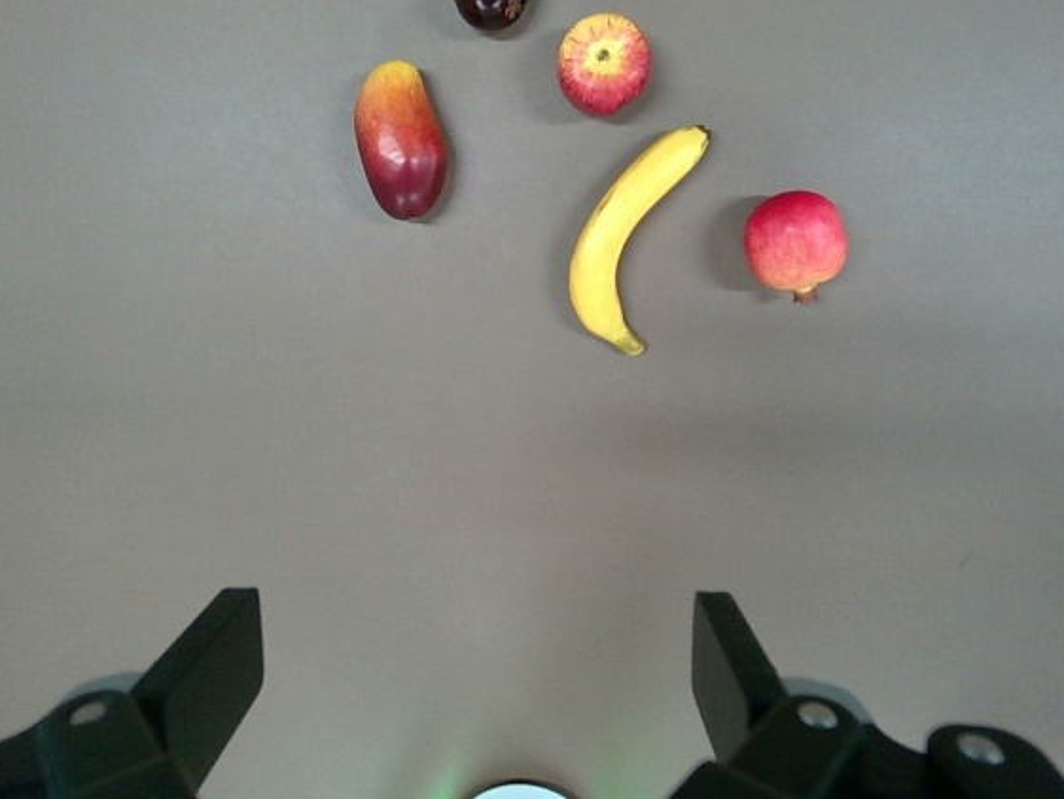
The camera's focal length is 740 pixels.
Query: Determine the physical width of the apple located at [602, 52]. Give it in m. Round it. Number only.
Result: 0.07
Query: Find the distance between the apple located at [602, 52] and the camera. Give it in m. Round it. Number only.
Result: 0.53
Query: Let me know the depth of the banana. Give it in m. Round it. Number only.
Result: 0.57
